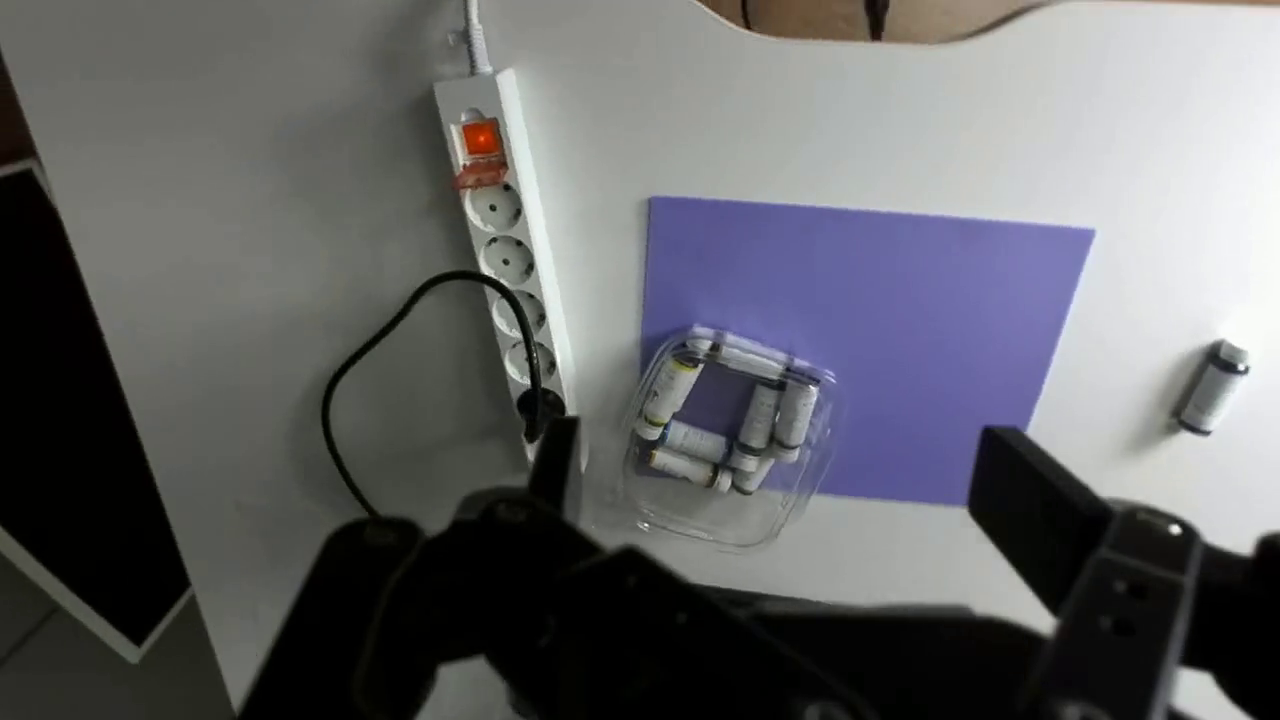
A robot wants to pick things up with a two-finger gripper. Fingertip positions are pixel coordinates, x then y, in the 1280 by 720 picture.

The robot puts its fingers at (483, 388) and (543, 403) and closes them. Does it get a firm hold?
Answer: No

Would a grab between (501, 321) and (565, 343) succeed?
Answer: Yes

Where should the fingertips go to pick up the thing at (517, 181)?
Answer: [[458, 247], [471, 286]]

